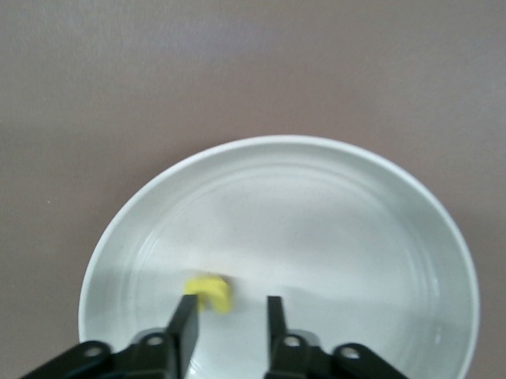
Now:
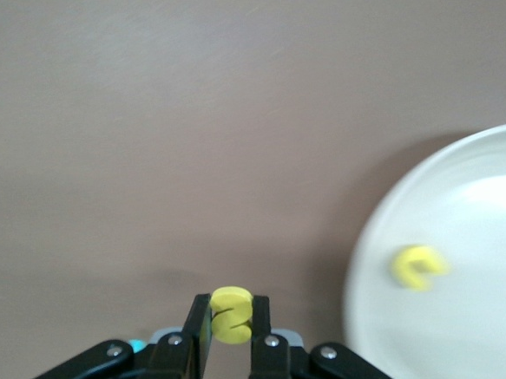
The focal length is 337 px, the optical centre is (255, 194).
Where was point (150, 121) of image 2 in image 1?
out of view
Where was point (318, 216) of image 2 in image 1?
[74, 237]
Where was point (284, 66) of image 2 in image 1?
[8, 63]
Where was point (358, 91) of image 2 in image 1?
[102, 92]
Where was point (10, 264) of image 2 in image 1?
out of view
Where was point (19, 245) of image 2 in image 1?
out of view
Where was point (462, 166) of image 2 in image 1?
[223, 182]
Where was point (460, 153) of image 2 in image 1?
[208, 169]
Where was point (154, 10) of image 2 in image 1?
out of view
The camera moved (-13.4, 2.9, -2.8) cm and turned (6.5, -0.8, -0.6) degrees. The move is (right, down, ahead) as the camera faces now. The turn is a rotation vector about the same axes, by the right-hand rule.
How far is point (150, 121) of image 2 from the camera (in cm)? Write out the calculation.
Match in image 1: out of view, so can't triangulate
Depth ~ 19.8 cm
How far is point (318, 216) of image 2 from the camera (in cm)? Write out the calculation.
Match in image 1: (74, 237)
Lens distortion: small
With the camera's turn undone = (74, 237) rotated by (-6.5, 0.8, 0.6) degrees = (76, 274)
Shift in x = 76 - 318 = -242 px
Pixels from centre = 76 - 255 = -179 px
Depth = (focal length * move right - pixels from centre * move ahead) / shift = (337 * (-13.4) - (-179) * (-2.8)) / (-242) = (-4515.8 - 501.2) / (-242) = -5017 / (-242) = 20.7 cm
